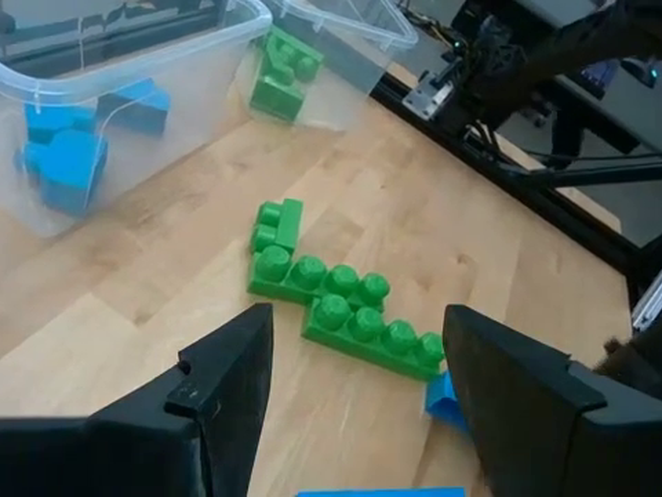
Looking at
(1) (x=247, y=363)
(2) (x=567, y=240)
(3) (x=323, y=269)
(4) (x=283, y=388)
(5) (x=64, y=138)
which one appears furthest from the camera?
(2) (x=567, y=240)

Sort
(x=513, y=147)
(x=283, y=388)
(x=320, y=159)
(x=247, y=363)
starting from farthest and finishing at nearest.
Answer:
(x=513, y=147), (x=320, y=159), (x=283, y=388), (x=247, y=363)

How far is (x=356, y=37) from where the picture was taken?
0.487m

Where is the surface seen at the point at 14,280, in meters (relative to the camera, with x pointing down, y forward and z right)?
(0.023, 0.308, -0.227)

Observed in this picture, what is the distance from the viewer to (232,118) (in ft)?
1.760

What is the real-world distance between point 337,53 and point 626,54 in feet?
0.936

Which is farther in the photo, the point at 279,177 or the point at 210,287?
the point at 279,177

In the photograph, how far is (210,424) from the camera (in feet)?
0.211

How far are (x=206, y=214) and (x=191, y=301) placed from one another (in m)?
0.101

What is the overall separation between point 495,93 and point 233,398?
65.2cm

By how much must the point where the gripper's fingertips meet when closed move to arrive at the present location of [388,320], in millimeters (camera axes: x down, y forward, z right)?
(51, 332, 50)

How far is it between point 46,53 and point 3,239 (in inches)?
8.14

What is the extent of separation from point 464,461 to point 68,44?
0.535m

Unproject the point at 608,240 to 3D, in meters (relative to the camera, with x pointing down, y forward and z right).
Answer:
(-0.012, 0.745, 0.453)

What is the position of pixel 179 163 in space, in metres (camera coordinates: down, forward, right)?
(-0.086, 0.450, -0.154)

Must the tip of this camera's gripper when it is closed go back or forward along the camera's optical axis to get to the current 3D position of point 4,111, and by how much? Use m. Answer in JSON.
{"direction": "forward", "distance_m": 0.141}

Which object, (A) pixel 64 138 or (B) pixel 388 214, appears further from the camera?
(B) pixel 388 214

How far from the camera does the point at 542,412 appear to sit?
67mm

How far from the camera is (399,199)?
58.2cm

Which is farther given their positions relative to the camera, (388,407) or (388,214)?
(388,214)

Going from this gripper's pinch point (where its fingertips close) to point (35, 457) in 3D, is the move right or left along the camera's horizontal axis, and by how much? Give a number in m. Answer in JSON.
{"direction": "left", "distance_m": 0.030}

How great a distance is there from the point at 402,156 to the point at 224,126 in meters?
0.264

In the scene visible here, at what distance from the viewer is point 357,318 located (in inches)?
14.89

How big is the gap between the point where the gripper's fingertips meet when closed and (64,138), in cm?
26.5

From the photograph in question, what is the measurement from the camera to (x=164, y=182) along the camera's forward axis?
0.426 metres

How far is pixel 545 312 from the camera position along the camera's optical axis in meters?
0.564

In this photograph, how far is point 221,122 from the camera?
1.710 ft
